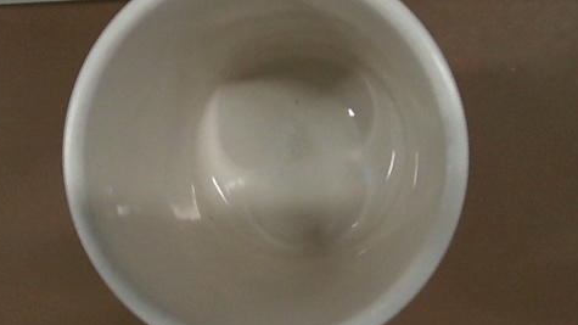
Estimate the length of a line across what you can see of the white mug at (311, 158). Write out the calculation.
True size ≈ 8.7 cm
Edge pixels: (65, 158), (466, 158)
Apparent size = 466 - 65 = 401 px
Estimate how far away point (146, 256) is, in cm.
11.6
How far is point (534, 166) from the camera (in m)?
0.23
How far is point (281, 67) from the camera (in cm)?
16.6
